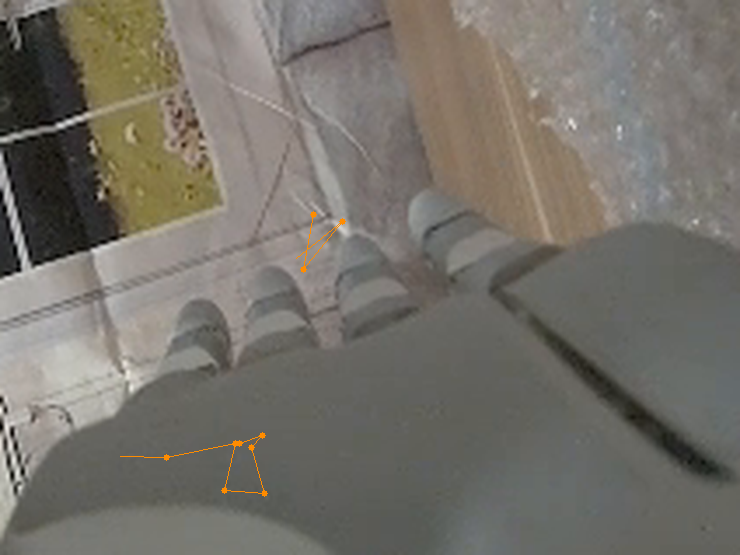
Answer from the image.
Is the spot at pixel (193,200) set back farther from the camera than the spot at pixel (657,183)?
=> Yep
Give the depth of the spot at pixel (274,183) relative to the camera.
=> I'd estimate 48.8 cm.
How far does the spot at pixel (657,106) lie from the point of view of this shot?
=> The camera is 23.9 cm from the spot at pixel (657,106).
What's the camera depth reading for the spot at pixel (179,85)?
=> The depth is 47.1 cm.
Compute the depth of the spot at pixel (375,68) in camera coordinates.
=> Roughly 51.1 cm from the viewpoint.
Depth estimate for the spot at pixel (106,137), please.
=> The spot at pixel (106,137) sits about 45.2 cm away.
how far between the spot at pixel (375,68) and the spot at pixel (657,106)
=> Roughly 29.4 cm in a straight line.
